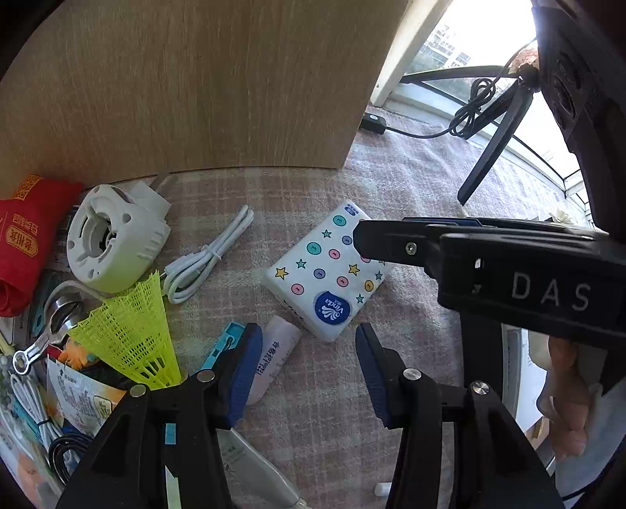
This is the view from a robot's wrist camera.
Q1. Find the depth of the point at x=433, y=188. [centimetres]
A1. 18.2

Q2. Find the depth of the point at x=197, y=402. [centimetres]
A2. 6.2

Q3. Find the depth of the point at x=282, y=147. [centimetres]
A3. 14.4

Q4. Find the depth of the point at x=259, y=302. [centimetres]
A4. 12.6

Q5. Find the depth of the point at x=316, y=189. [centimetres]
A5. 15.4

